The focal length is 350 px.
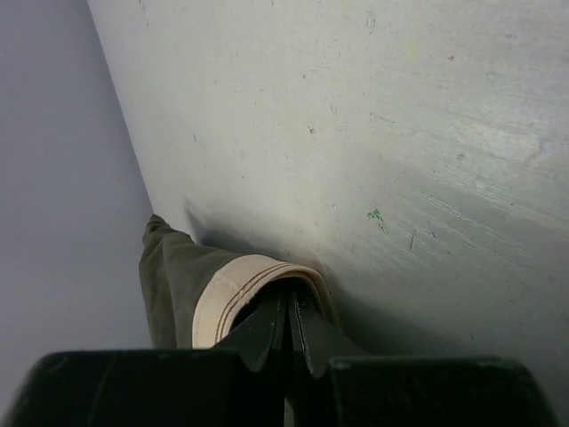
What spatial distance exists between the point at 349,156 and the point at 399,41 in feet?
0.103

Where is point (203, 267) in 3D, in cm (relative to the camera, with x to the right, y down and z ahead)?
(-4.3, 2.4, 17.1)

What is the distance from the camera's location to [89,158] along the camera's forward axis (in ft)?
1.822

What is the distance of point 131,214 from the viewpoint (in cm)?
63.7

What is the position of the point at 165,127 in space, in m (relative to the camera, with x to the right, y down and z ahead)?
(-0.101, -0.073, 0.279)

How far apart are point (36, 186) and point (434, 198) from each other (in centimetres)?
62.8

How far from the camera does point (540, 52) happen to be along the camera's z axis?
48 millimetres

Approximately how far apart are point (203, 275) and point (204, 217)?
10.9cm

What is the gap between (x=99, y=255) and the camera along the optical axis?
64.1 centimetres

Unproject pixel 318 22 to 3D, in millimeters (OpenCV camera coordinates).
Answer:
(7, -48, 85)

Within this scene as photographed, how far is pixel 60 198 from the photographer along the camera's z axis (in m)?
0.561

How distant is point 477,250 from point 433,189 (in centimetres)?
1.5

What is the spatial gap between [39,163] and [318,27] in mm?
584

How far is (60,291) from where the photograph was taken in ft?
2.074

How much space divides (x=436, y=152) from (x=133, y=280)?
74.2 centimetres

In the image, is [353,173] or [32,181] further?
[32,181]

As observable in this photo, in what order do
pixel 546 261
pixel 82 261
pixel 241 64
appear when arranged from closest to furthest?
pixel 546 261 → pixel 241 64 → pixel 82 261

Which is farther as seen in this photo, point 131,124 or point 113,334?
point 113,334

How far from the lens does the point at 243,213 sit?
0.608 ft

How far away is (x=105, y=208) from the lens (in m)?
0.606

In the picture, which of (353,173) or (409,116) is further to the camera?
(353,173)

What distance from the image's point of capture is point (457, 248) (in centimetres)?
7.2

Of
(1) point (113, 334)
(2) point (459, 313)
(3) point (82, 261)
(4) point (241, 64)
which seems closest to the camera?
(2) point (459, 313)
